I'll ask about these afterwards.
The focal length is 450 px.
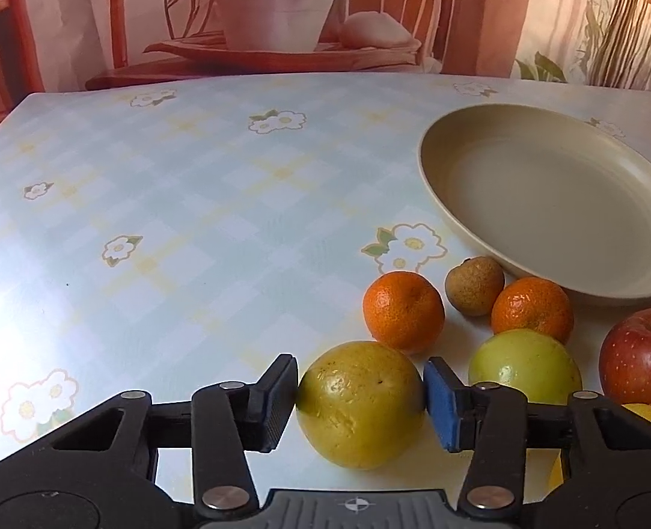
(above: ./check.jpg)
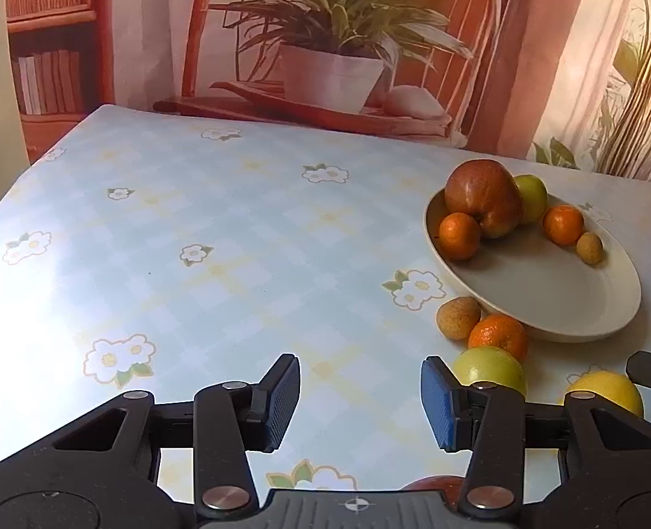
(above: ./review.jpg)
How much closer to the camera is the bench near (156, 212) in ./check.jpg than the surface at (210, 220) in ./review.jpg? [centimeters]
9.1 cm
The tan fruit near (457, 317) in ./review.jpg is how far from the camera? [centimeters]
27.1 cm
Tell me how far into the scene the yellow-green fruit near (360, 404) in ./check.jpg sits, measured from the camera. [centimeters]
12.8 cm
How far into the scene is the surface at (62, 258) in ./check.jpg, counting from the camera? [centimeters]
23.6 cm
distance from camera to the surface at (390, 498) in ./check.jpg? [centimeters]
6.0 cm
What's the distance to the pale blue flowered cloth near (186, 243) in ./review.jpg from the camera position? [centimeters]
33.1 cm
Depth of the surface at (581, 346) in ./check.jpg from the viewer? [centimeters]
19.6 cm
